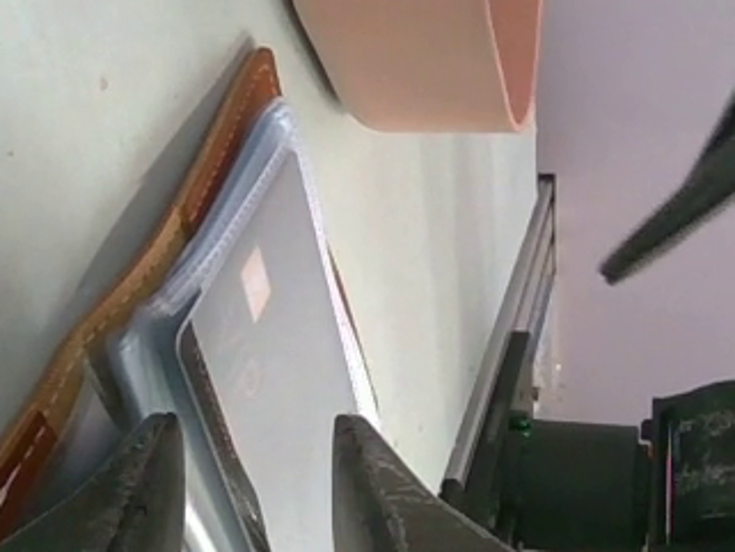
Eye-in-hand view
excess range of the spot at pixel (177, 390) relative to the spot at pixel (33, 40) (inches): 0.9
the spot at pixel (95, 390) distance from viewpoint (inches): 5.2
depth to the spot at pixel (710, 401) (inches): 17.4
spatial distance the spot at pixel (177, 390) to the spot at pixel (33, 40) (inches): 2.1
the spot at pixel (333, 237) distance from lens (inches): 9.7
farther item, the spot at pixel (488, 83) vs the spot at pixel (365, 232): spot at pixel (365, 232)
